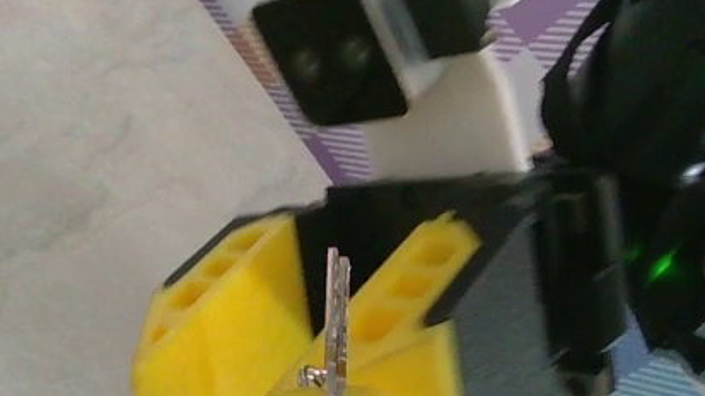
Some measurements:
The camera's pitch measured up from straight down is 64°.
